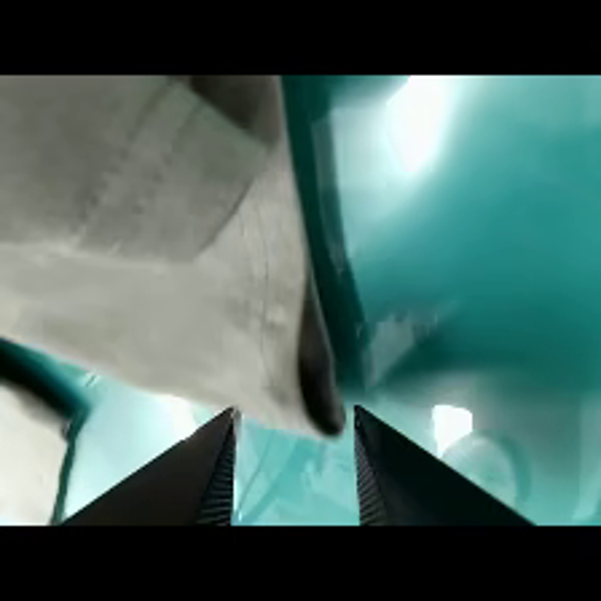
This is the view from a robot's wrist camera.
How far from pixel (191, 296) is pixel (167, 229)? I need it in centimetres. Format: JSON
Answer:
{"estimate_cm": 2.4}
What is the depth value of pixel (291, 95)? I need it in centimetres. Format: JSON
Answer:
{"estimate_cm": 14.5}
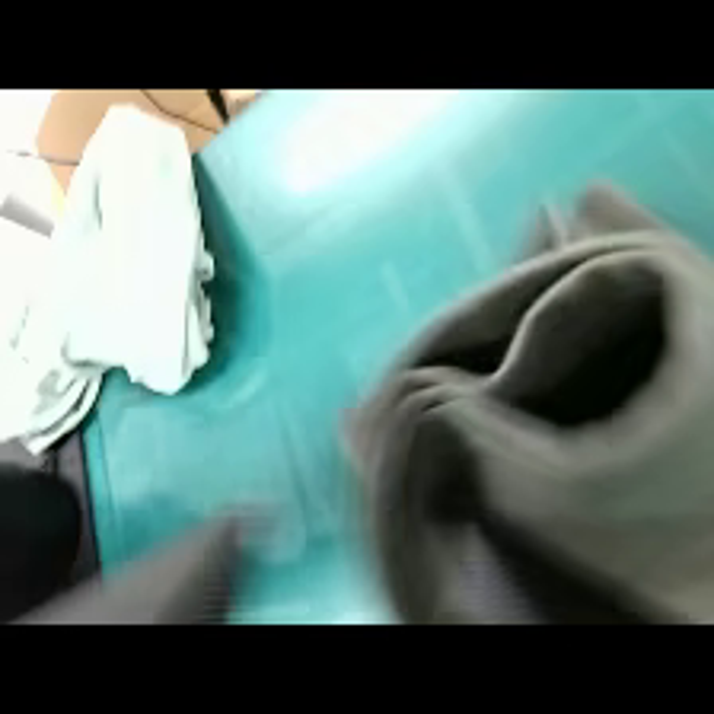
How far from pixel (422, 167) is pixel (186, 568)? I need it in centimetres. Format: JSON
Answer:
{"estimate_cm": 37.8}
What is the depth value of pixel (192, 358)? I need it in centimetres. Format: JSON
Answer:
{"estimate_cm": 47.9}
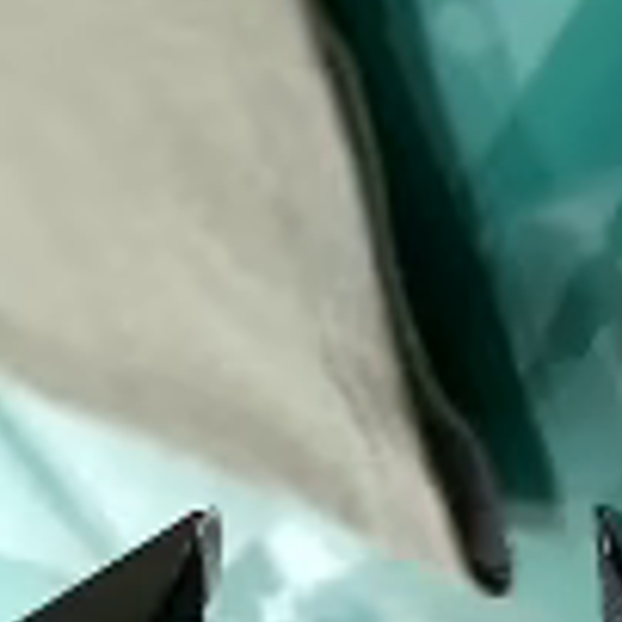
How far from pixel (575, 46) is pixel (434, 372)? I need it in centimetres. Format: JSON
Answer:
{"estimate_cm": 6.1}
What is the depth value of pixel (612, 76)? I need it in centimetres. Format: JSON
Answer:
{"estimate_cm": 13.7}
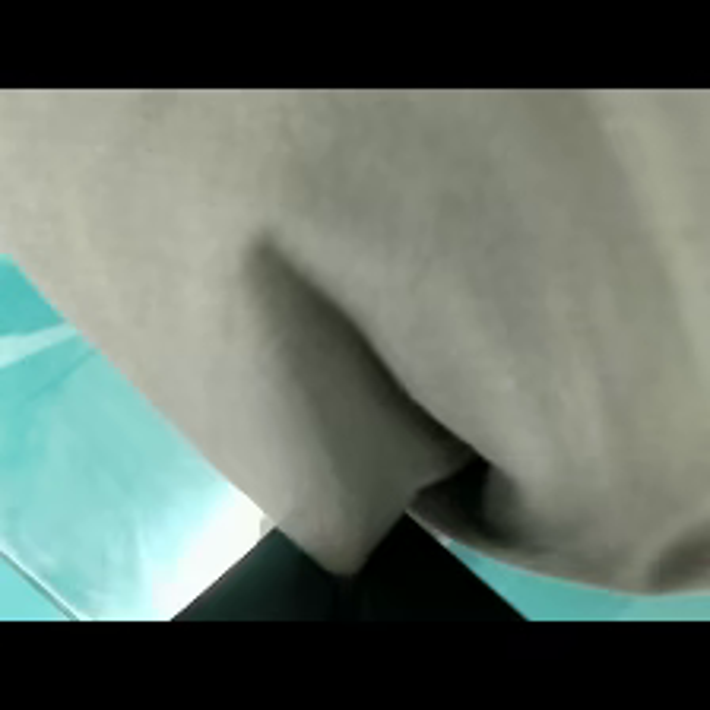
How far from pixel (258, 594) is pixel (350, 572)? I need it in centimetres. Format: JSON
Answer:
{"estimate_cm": 1.9}
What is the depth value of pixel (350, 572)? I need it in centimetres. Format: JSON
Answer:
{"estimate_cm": 12.2}
